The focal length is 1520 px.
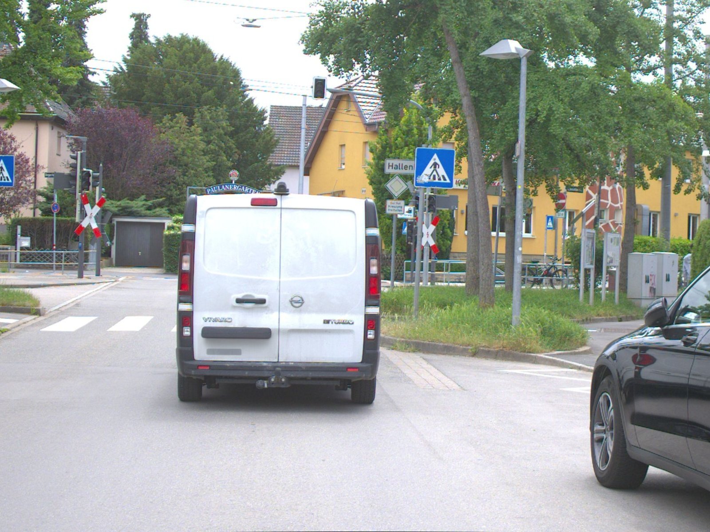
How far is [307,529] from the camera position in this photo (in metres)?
8.07

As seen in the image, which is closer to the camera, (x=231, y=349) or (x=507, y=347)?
(x=231, y=349)

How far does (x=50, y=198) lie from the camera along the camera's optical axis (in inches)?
2855

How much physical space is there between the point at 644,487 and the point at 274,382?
14.6ft

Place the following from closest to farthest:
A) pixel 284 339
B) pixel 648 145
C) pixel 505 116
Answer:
1. pixel 284 339
2. pixel 505 116
3. pixel 648 145

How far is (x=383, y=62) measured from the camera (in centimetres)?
2383

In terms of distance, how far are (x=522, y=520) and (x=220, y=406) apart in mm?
5790

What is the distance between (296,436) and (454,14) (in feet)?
34.6

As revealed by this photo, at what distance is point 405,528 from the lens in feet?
26.7

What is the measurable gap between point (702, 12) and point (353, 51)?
18231mm

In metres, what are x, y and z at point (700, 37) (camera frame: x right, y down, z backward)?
(8.93, -5.89, -39.36)

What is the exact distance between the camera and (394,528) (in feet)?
26.6

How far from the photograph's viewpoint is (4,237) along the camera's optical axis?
7314 centimetres

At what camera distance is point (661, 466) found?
8.81m

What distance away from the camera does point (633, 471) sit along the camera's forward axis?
30.8 feet

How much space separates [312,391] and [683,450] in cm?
589

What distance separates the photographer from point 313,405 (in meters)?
14.1

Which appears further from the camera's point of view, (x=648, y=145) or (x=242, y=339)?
(x=648, y=145)

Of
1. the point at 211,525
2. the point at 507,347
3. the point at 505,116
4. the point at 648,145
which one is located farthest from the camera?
the point at 648,145

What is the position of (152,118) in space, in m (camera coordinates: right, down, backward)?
(-10.35, -7.49, -77.67)

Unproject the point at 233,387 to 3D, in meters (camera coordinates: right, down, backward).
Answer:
(-1.04, 1.04, -13.08)

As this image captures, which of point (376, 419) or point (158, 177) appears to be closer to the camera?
point (376, 419)

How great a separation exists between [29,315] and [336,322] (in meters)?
14.8
